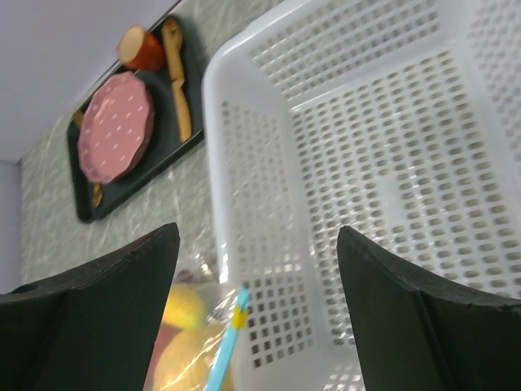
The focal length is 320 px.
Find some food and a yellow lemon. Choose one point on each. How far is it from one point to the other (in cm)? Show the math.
Food: pixel (187, 358), depth ≈ 26.0 cm
Yellow lemon: pixel (185, 309), depth ≈ 27.2 cm
Difference across the image ≈ 3.7 cm
Depth difference = 27.2 - 26.0 = 1.2 cm
Total distance = sqrt(difference across the image^2 + depth difference^2) = sqrt(3.7^2 + 1.2^2) = 3.9 cm
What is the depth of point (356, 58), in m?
0.319
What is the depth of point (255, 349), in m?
0.267
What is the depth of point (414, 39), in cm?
29.9
